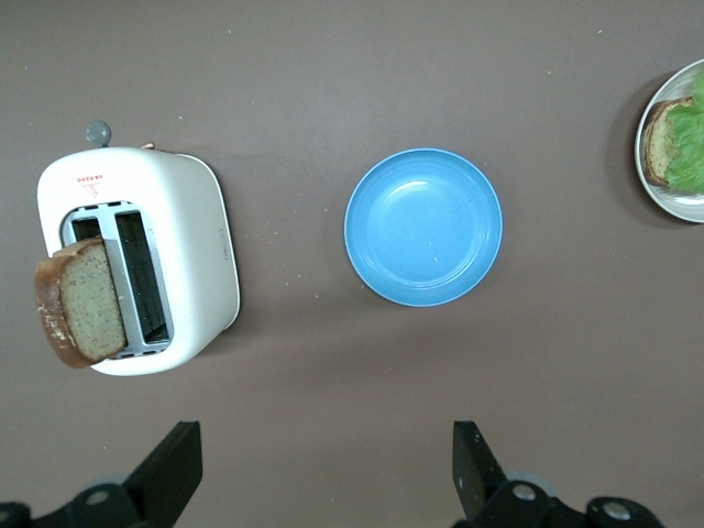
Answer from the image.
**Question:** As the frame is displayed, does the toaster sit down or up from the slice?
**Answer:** Up

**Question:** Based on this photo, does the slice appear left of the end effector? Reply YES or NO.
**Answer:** YES

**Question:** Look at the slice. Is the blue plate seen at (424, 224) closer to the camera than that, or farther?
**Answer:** Farther

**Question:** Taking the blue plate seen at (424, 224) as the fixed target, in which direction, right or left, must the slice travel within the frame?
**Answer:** Right

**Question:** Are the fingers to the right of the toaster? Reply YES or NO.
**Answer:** YES

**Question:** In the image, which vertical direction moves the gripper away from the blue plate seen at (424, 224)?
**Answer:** Down

